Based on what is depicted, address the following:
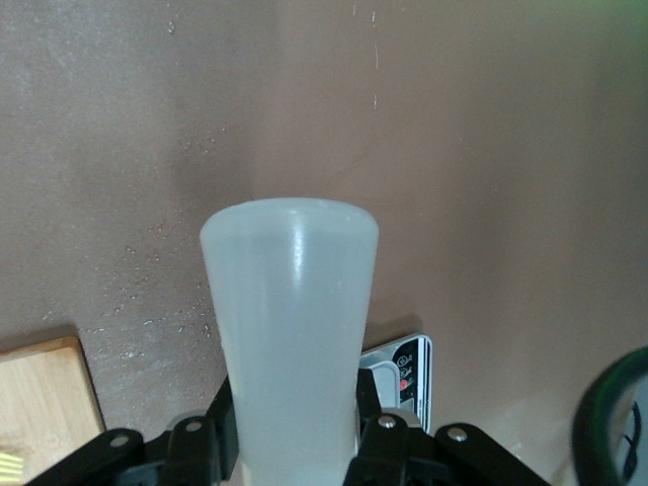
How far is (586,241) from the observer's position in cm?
51.4

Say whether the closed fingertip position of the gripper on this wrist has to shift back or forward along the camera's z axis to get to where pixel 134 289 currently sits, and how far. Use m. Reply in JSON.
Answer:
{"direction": "forward", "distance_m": 0.118}

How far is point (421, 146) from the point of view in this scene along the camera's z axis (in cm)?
35.7

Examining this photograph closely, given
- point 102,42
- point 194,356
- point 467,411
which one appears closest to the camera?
point 102,42

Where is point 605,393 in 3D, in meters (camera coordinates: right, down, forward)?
(0.102, 0.054, 0.142)

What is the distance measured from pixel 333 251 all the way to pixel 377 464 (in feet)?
0.18

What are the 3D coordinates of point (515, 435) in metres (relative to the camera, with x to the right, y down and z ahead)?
(0.281, 0.284, 0.576)

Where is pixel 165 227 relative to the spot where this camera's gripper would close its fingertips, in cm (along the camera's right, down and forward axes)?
(-10.4, -7.2, 11.5)

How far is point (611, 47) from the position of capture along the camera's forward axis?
430mm

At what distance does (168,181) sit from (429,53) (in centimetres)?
24.0

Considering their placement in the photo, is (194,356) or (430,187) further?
(430,187)

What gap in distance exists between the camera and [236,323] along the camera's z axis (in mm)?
122

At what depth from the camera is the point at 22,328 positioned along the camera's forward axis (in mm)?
258

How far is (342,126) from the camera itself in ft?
1.04

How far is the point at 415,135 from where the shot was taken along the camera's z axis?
1.148 feet

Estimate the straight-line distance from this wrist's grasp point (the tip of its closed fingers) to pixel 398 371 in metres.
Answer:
0.24

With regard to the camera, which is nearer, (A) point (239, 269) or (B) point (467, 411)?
(A) point (239, 269)

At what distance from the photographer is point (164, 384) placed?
31.3cm

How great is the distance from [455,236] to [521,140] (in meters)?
0.12

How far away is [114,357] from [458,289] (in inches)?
13.25

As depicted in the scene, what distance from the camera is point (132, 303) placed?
28.4 centimetres

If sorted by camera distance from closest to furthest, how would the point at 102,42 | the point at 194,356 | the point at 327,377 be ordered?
the point at 327,377 → the point at 102,42 → the point at 194,356

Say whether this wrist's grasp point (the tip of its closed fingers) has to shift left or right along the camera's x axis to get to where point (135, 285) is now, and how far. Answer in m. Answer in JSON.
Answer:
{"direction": "left", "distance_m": 0.127}

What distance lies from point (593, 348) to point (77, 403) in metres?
0.68

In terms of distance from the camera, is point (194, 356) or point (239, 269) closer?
point (239, 269)

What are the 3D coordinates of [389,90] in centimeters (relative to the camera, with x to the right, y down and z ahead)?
(5.2, -12.9, 32.6)
